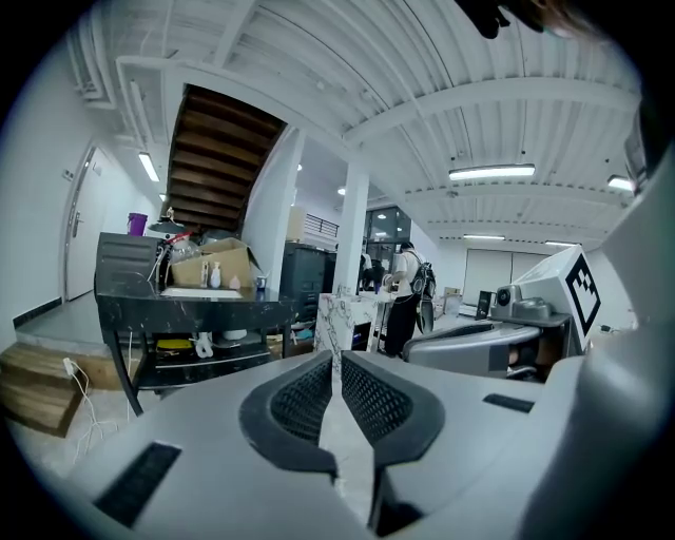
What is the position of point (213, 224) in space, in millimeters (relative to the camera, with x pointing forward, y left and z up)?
(2538, 2358, 916)

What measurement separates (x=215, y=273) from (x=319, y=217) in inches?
189.20

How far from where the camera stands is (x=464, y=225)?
3.876m

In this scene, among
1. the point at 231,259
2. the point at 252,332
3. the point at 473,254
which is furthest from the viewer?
the point at 473,254

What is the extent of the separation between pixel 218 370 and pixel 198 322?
18.40 inches

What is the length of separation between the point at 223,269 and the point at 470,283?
6.991 meters

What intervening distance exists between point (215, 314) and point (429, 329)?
7.252ft

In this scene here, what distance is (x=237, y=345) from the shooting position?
1.122 m

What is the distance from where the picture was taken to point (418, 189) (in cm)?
292.7

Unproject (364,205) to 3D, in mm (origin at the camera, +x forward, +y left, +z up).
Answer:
(2089, -380, 925)

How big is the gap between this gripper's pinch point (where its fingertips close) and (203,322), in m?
0.813

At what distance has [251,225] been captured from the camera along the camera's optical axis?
235.7 cm

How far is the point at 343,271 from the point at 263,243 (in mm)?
1056

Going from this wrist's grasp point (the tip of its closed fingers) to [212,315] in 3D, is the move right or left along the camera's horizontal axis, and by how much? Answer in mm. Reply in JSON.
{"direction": "left", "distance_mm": 593}

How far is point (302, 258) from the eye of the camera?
5.985 ft

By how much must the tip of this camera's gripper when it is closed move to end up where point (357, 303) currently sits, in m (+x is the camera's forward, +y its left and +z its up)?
(1.324, -0.176, -0.235)

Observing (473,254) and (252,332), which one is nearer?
(252,332)

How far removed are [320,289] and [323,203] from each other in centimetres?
432.7

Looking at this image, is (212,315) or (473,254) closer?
(212,315)

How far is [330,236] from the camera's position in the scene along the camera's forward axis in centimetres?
571.4

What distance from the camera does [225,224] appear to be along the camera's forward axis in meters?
2.674

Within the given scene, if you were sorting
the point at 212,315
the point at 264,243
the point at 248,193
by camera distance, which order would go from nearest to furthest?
the point at 212,315 → the point at 264,243 → the point at 248,193

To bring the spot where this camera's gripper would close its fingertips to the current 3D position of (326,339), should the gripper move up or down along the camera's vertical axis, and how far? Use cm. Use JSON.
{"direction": "down", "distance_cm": 64.5}

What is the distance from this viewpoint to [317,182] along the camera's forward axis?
4.337m

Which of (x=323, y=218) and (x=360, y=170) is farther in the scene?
(x=323, y=218)

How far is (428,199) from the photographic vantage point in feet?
9.525

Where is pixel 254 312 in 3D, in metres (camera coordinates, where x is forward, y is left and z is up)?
(0.770, 0.432, -0.215)
